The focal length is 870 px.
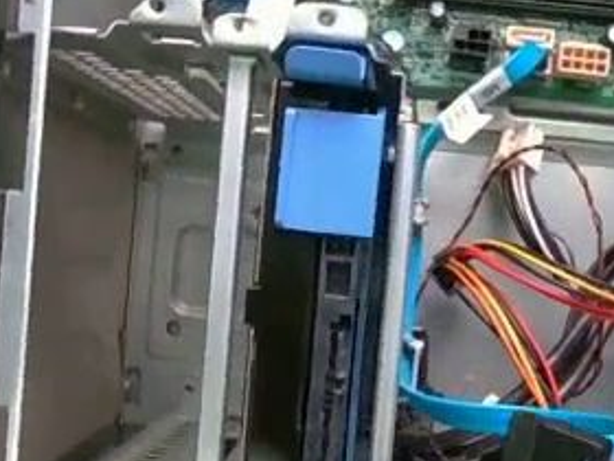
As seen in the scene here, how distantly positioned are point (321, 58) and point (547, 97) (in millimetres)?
168

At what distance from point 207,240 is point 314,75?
17.2 cm

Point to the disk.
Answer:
(321, 358)

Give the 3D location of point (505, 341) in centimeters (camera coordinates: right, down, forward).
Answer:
(6.3, 3.5, 26.7)

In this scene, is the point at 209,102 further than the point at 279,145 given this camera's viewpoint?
Yes

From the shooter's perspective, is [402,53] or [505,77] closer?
[505,77]

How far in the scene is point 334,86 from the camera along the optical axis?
19.2 cm

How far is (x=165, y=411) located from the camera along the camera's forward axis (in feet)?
1.142

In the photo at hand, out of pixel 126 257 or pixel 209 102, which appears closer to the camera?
pixel 209 102

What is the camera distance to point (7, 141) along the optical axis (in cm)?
18.5

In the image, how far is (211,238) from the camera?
1.145 feet

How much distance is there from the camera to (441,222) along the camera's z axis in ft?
1.100

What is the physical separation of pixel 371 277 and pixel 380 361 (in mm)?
19

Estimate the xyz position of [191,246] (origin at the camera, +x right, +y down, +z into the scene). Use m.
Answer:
(-0.045, 0.007, 0.350)

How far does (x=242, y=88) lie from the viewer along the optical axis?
19.4 centimetres

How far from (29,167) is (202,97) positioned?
0.098 metres

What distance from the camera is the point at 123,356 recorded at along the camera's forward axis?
34.4cm

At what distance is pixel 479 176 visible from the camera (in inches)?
13.15

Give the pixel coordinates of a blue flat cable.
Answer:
[468, 411]
